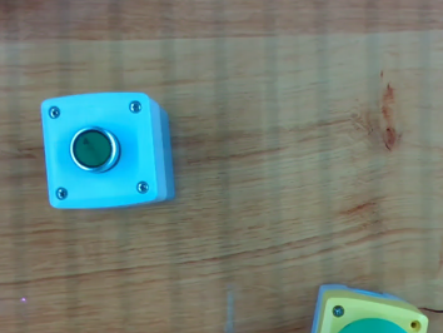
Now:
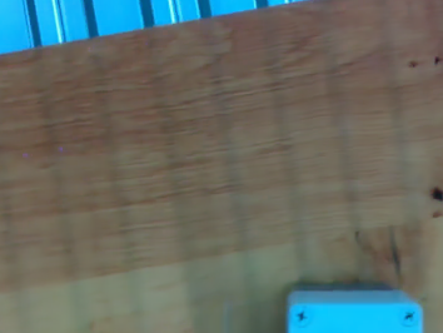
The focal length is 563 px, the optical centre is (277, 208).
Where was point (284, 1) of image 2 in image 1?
out of view
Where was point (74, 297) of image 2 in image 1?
[369, 47]
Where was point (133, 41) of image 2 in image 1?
out of view
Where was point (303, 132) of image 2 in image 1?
out of view
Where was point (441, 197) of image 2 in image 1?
out of view
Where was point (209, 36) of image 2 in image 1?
out of view
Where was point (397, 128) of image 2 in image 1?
out of view
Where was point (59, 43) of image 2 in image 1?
out of view
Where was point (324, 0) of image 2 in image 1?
out of view
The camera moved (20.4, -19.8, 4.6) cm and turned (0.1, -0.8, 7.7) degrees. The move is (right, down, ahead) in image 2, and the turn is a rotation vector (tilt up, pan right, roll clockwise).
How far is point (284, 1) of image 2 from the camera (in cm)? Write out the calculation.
Same point in image 1: out of view, so can't triangulate
Depth ≈ 39.6 cm
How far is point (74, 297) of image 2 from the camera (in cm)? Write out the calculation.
Same point in image 1: (369, 47)
Lens distortion: small
With the camera's turn undone = (369, 47) rotated by (-0.1, 0.8, -7.7) degrees = (355, 36)
Parallax in x = 355 − 74 = 281 px
Pixels from centre = 355 − 277 = 78 px
Depth = (focal length × move right − pixels from centre × move ahead) ÷ parallax = (563 × 20.4 − 78 × 4.6) ÷ 281 = (11485.2 − 358.8) ÷ 281 = 11126.4 ÷ 281 = 39.6 cm
